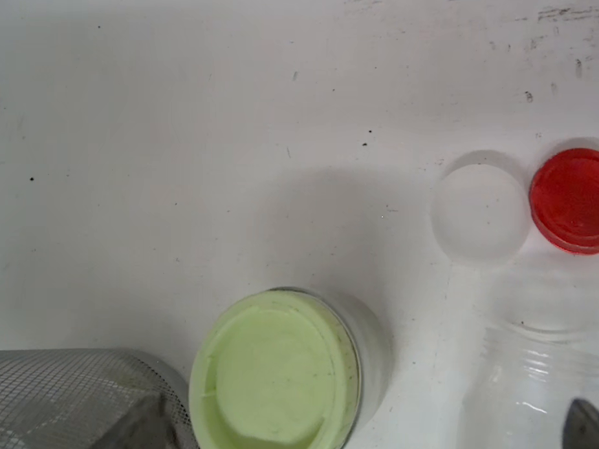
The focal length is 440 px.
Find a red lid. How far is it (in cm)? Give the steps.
Position in the image: (580, 201)
Edges: (581, 148), (581, 254)
Apparent span = 254 - 148 = 106 px
True span ~ 6.4 cm
Distance from the camera = focal length * true span / apparent span = 440 * 6.4 / 106 = 26.6 cm
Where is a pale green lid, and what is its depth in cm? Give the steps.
Position in the image: (273, 389)
Edges: (192, 419), (358, 359)
Apparent span = sqrt((358 - 192)**2 + (419 - 359)**2) = 177 px
True span ~ 8.2 cm
Distance from the camera = focal length * true span / apparent span = 440 * 8.2 / 177 = 20.4 cm
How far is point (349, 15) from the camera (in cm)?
37.1
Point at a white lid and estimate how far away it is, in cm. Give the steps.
Position in the image: (478, 206)
Edges: (431, 214), (530, 214)
Apparent span = 530 - 431 = 99 px
True span ~ 6.6 cm
Distance from the camera = focal length * true span / apparent span = 440 * 6.6 / 99 = 29.3 cm
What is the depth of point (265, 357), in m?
0.210
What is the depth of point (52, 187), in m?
0.398
